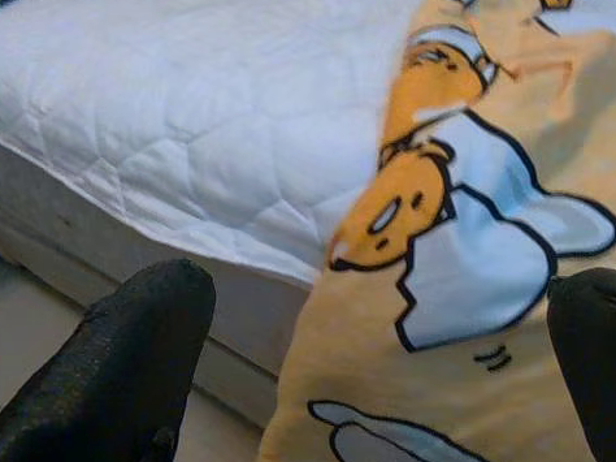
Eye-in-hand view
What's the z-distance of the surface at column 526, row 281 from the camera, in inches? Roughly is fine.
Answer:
About 12 in.
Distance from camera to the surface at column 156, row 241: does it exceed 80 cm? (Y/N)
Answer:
N.
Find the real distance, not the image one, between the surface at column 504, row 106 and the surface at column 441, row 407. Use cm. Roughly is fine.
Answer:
About 22 cm apart.
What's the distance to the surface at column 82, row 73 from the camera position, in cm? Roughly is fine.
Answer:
75 cm from the camera.
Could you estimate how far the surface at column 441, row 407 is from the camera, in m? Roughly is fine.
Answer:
The camera is 0.36 m from the surface at column 441, row 407.
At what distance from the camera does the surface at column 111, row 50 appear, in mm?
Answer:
It's about 778 mm away.
